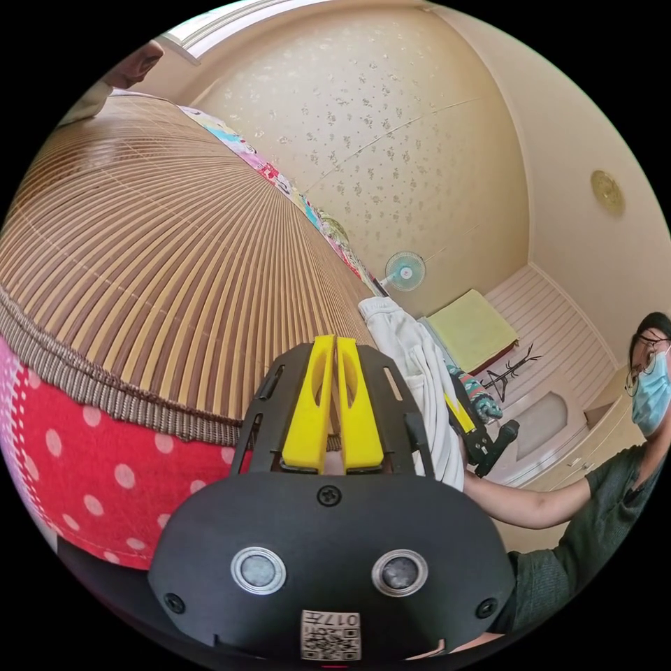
The camera's distance to the spot at column 451, row 323 comes out to 8.9 feet.
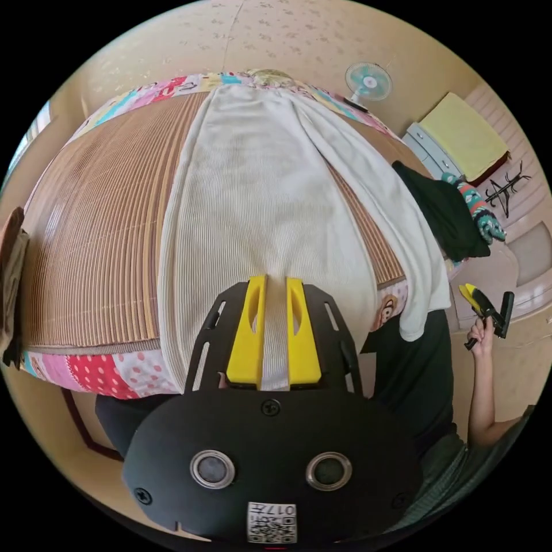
The camera's distance to the spot at column 142, row 268 comes out to 0.6 feet.
